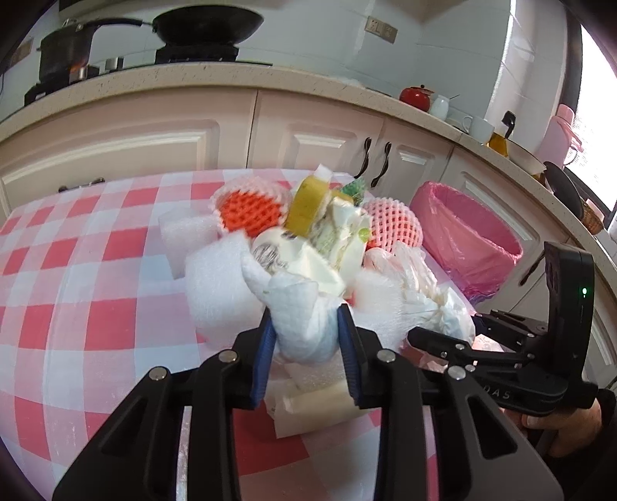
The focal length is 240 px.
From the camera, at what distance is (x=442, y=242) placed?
0.329 m

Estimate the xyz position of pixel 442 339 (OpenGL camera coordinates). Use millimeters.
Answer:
(100, -63, -147)

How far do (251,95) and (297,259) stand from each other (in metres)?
0.344

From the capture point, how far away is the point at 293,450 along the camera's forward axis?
0.124 m

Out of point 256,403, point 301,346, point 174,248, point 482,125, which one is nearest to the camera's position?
point 256,403

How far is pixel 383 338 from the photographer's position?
159mm

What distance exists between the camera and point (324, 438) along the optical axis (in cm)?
13.5

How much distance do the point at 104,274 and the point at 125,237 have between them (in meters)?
0.063

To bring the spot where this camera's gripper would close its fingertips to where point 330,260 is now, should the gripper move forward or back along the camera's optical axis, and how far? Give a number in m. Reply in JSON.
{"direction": "forward", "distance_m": 0.080}

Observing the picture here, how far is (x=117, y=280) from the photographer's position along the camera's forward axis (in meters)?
0.185

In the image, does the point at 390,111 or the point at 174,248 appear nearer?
the point at 174,248

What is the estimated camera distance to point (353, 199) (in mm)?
275

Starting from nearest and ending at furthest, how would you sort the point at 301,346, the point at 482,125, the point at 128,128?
the point at 301,346, the point at 128,128, the point at 482,125

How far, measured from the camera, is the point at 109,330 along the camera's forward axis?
0.147 metres

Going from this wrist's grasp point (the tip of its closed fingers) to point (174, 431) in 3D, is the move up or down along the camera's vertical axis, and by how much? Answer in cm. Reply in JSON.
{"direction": "down", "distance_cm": 2.3}

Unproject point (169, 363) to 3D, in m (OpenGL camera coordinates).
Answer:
(-0.107, -0.086, -0.148)

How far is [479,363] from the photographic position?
115mm

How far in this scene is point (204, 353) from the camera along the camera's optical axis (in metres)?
0.164

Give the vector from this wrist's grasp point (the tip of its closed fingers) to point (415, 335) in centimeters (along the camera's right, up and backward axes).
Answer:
(8.4, -2.8, -3.2)

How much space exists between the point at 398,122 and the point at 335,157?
18.4 centimetres

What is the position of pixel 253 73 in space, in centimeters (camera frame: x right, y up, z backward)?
(-8.6, 28.7, -29.1)

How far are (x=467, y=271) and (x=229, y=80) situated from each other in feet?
1.584

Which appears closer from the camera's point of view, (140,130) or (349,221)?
(349,221)

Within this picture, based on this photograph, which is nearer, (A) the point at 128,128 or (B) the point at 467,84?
(A) the point at 128,128

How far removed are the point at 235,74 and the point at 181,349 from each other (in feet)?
1.243

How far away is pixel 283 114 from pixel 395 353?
437mm

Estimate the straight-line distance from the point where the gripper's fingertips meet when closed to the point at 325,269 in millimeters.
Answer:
52
